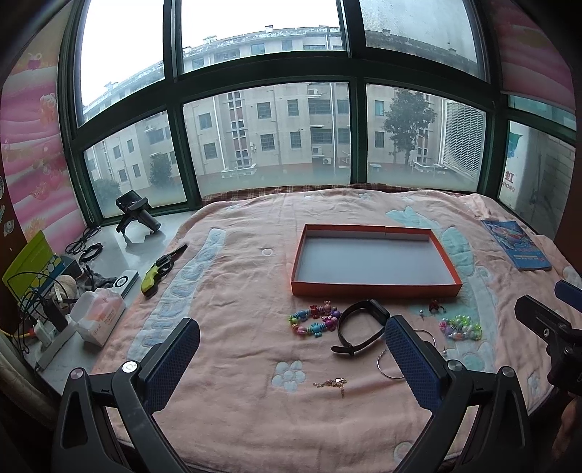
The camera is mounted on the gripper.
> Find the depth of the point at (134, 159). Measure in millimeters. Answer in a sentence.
Measured from the camera, the point at (134, 159) is 684 millimeters away.
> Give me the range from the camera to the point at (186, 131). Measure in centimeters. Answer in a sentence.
The point at (186, 131) sits 63.8 centimeters from the camera.
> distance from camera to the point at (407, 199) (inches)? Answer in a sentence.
The point at (407, 199) lies at roughly 25.6 inches from the camera.
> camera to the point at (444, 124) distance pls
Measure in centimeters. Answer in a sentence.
The z-distance from the camera to the point at (444, 124) is 58.5 centimeters.
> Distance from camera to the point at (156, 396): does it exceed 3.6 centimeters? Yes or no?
Yes.
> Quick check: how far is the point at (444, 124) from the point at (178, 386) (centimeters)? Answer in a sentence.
A string stretched from the point at (444, 124) to the point at (178, 386) would measure 103.6 centimeters.
